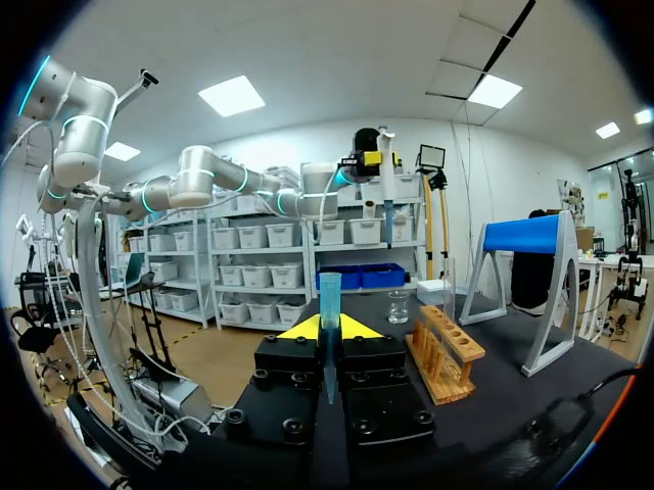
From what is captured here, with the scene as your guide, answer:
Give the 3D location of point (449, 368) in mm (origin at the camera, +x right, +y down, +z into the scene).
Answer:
(204, 225, 283)

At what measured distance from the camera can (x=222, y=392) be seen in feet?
3.50

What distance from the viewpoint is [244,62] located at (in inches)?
54.53

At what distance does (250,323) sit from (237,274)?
57.2 centimetres

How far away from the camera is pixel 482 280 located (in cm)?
230.6

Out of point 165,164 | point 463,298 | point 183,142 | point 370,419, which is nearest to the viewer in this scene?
point 370,419

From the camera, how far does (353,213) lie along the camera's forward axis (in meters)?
2.47

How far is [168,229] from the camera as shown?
2789 millimetres

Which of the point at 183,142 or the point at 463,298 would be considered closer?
the point at 463,298

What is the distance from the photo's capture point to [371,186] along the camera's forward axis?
2.08 m

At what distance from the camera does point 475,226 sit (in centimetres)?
237.8

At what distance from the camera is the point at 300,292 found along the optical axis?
2080 millimetres

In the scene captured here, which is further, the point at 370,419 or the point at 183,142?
the point at 183,142

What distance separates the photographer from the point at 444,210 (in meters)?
2.05

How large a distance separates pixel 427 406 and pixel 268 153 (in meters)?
3.03

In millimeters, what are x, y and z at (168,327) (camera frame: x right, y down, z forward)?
(-2103, 1147, 2009)

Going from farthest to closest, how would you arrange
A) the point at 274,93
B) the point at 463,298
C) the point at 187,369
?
the point at 274,93 → the point at 187,369 → the point at 463,298

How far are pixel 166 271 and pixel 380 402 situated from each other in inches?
132.10

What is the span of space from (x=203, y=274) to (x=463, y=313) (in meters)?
2.98

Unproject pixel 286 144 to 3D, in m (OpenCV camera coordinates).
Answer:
(-0.605, -1.270, 2.684)

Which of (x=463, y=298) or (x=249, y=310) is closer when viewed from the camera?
(x=463, y=298)

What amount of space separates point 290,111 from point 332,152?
778mm

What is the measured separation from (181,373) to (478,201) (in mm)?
3776
